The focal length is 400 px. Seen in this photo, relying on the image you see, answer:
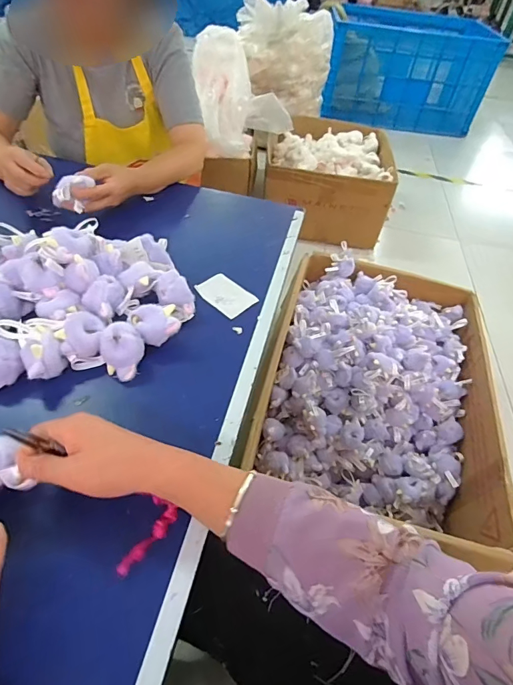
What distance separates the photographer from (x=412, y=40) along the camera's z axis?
227.7 cm

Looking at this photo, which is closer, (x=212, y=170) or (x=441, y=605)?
(x=441, y=605)

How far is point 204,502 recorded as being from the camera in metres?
0.367

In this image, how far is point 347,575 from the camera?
0.325 meters

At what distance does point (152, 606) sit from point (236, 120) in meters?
1.543

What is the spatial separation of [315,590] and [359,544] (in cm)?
5.2

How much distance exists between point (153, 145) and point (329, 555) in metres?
0.871

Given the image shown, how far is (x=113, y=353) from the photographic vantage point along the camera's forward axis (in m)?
0.481

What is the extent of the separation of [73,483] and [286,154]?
1.700 meters

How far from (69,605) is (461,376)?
37.85 inches

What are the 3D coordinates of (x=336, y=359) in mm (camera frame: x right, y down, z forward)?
(189, 40, 949)

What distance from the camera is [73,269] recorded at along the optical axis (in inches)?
20.94

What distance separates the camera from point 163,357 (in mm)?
520

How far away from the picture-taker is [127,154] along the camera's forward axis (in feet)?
2.882

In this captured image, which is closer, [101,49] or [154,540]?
[154,540]

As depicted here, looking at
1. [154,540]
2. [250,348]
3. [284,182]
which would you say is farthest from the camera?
[284,182]

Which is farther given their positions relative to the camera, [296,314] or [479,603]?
[296,314]

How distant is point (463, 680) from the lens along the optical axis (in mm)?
249

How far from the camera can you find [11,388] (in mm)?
466

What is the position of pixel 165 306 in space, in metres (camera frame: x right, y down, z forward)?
(-0.116, -0.046, 0.517)

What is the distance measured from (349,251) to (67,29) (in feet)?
3.685

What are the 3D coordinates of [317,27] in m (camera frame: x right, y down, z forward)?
(0.270, -1.389, 1.781)

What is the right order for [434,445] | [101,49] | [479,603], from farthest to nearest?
[434,445] > [101,49] > [479,603]
